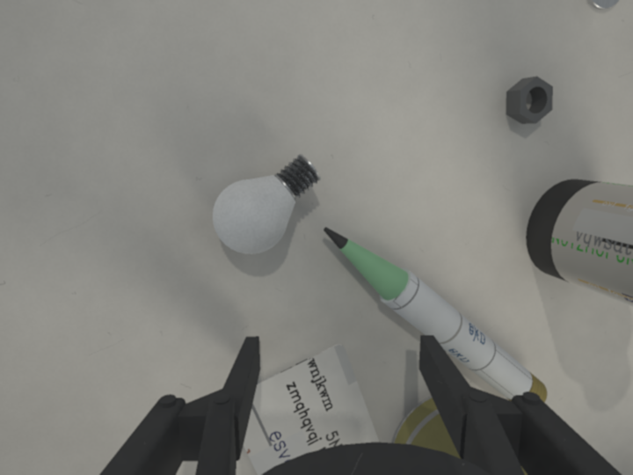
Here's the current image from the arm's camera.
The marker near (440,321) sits 0.182 metres from the camera.
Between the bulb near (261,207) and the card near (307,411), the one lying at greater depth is the card.
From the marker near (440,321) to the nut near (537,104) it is 0.100 metres.
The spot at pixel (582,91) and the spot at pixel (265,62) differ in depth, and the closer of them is the spot at pixel (265,62).
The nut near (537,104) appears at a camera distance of 0.188 metres.
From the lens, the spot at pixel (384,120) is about 0.173 metres away.
